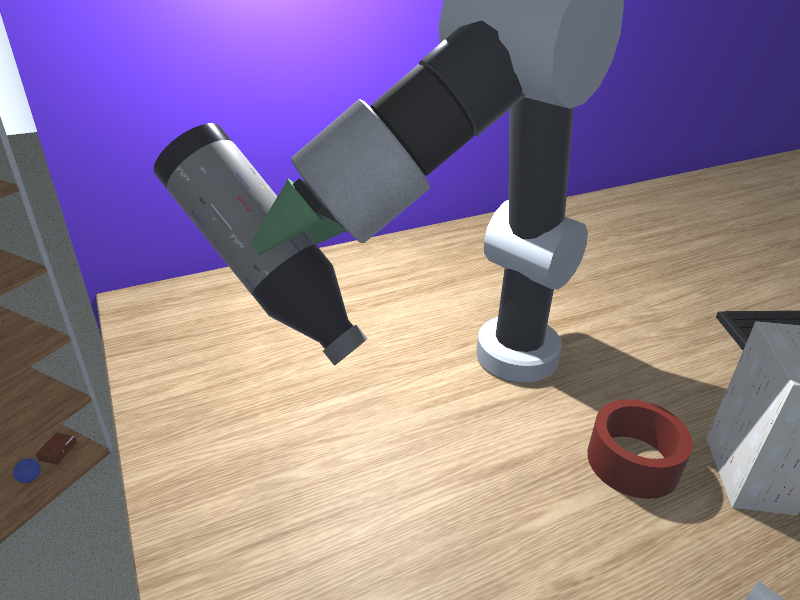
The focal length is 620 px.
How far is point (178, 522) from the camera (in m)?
0.61
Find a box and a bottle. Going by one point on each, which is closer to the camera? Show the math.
Box: at (762, 423), depth ≈ 59.1 cm
Bottle: at (232, 227), depth ≈ 41.0 cm
Depths: 41.0 < 59.1
Closer to the camera: bottle
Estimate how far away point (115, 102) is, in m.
0.82
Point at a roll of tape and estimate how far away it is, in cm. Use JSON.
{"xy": [632, 467], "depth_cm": 62.6}
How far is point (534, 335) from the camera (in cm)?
77.6
